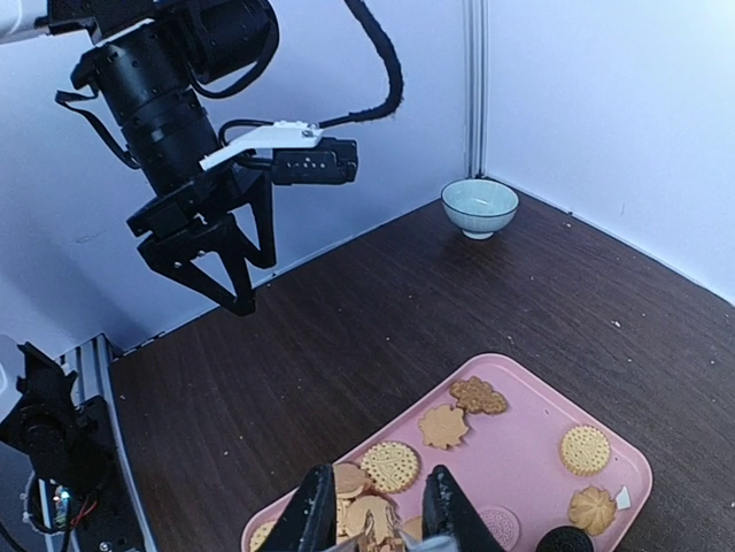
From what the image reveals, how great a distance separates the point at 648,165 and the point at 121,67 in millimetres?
626

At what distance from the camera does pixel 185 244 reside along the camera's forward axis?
216 mm

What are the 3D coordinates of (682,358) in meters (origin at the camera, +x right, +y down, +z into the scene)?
(0.361, 0.099, 0.348)

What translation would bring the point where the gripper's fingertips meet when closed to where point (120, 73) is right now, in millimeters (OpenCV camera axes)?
(-156, -176, 89)

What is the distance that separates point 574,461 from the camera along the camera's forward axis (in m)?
0.276

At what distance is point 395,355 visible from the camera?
405 mm

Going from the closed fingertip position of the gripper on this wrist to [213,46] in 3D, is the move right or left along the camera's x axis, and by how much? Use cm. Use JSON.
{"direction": "left", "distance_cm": 10.5}

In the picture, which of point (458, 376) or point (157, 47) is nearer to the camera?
point (157, 47)

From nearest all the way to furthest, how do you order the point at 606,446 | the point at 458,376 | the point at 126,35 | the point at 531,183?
the point at 126,35, the point at 606,446, the point at 458,376, the point at 531,183

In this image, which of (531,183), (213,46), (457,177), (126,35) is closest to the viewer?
(126,35)

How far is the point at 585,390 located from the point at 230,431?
357mm

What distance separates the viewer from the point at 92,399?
360mm

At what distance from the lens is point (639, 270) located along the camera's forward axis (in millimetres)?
469

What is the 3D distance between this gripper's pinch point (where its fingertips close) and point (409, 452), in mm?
236

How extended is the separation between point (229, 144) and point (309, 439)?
0.857 ft

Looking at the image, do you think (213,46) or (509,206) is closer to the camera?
(213,46)

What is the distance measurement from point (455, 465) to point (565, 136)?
1.735 feet

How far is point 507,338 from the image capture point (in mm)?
408

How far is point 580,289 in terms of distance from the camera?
45.5 cm

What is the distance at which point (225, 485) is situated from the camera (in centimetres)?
29.9

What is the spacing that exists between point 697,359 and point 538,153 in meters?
0.431

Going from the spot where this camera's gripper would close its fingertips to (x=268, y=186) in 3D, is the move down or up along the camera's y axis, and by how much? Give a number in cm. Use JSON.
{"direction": "up", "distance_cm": 12.1}

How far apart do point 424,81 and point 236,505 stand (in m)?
0.634

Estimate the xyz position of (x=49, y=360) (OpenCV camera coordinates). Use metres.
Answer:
(-0.290, 0.078, 0.260)

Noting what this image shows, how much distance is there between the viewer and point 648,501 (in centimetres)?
24.0

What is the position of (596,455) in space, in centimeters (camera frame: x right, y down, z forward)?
(19.4, 15.8, 27.5)
